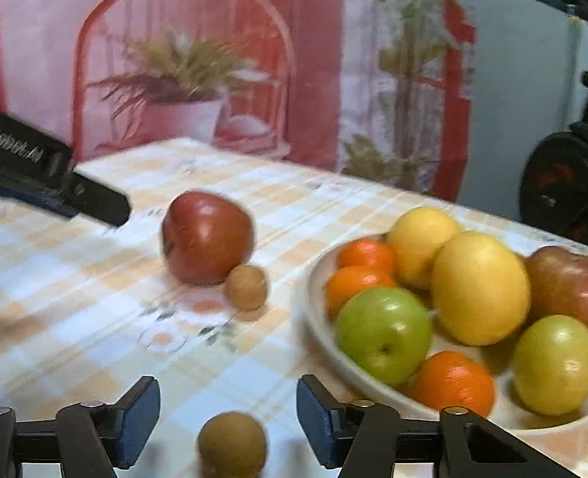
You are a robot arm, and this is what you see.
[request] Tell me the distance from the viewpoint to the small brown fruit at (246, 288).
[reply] 24.2 centimetres.
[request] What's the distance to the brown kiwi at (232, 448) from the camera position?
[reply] 13.6 centimetres.
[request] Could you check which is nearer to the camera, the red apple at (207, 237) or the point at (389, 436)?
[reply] The point at (389, 436).
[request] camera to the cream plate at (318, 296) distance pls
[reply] 23.5 centimetres.
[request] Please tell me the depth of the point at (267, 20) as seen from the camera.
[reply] 72.9 centimetres.
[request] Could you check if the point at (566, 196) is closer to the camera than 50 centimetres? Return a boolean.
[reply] False
